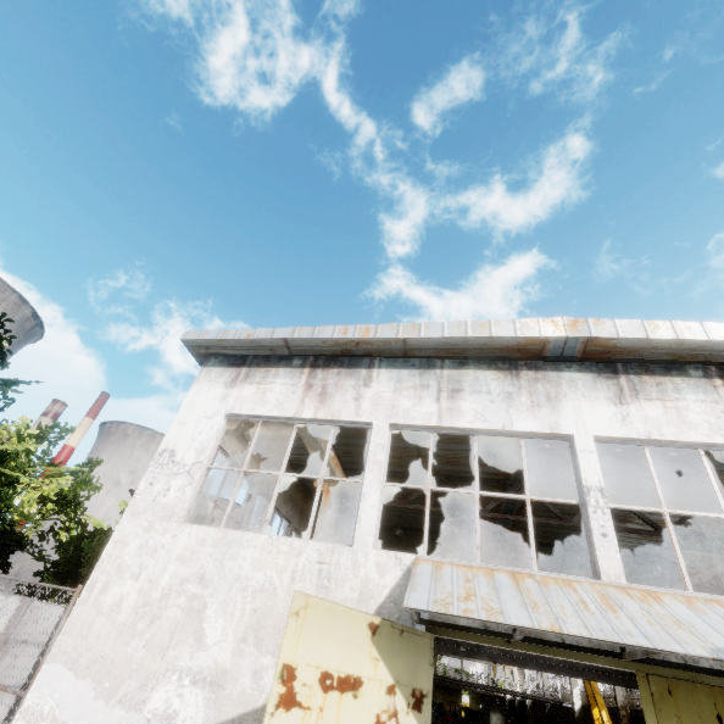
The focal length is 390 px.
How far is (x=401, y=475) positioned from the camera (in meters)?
15.4

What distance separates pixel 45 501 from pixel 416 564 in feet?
47.4

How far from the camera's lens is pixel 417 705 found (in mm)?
5398

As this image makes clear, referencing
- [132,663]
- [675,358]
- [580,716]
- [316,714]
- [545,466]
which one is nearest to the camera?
[316,714]

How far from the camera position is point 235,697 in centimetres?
601

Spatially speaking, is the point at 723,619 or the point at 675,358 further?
the point at 675,358

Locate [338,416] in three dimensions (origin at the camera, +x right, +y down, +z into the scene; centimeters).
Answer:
(-55, 127, 901)

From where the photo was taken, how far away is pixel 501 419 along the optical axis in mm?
8290

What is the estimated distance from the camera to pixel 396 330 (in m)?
9.58

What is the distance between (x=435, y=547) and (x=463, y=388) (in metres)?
17.6

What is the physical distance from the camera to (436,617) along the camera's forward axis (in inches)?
246

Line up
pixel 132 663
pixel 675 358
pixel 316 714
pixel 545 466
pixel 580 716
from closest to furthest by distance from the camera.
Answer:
pixel 316 714 < pixel 132 663 < pixel 675 358 < pixel 545 466 < pixel 580 716

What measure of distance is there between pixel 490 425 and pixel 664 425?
328 centimetres

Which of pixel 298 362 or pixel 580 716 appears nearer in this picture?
pixel 298 362

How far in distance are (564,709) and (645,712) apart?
47355 mm

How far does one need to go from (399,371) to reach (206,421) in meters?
4.87

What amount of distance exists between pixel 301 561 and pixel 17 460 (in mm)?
10738

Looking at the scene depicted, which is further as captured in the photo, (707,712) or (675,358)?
(675,358)

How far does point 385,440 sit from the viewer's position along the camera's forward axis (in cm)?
842

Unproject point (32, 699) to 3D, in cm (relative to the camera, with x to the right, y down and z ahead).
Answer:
(-543, 556, 643)

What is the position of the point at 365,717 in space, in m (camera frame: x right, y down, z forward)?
(0.04, 4.36, 4.78)

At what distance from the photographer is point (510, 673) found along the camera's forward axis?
253 feet

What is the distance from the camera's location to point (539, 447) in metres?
12.5
